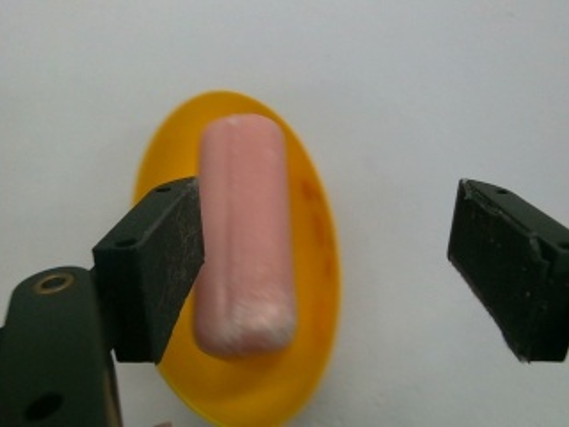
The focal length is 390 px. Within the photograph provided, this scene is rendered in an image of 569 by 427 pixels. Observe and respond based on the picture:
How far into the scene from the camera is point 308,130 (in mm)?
226

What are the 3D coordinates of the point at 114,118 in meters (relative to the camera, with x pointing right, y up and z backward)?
(-0.095, 0.054, -0.221)

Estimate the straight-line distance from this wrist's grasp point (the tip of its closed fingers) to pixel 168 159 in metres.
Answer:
0.080

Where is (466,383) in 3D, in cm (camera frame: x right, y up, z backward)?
(8.4, -7.8, -17.3)

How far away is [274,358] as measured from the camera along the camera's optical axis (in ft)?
0.454

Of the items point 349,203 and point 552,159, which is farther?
point 552,159

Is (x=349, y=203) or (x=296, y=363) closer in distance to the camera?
(x=296, y=363)

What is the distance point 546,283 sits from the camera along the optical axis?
0.237 ft

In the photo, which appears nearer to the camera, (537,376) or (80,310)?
(80,310)

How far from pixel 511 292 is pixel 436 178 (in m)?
0.147

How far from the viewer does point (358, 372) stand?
0.567ft

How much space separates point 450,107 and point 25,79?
256mm

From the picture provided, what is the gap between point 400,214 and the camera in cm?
20.7

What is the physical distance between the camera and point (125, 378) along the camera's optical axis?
167 millimetres

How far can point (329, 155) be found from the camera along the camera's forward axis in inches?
8.66

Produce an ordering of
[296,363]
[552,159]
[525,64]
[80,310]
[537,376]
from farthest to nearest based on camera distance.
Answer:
[525,64] → [552,159] → [537,376] → [296,363] → [80,310]

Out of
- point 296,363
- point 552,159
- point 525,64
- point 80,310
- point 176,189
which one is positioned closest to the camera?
point 80,310

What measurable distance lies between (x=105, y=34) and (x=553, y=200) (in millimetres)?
290

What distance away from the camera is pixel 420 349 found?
0.178 meters

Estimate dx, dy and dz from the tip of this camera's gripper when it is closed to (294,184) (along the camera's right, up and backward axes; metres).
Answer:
(-0.005, 0.008, -0.060)

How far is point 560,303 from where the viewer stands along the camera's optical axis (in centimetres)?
7.2

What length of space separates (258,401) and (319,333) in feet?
0.101

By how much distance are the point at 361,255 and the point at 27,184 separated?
175 millimetres

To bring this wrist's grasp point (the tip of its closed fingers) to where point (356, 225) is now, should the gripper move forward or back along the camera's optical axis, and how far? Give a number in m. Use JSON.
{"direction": "forward", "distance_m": 0.096}

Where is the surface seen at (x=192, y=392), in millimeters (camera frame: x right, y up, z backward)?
(-29, -57, -124)

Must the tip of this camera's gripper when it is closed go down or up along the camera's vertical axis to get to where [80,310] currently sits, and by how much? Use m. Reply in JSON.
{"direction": "down", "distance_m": 0.021}

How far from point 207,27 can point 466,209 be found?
0.219 m
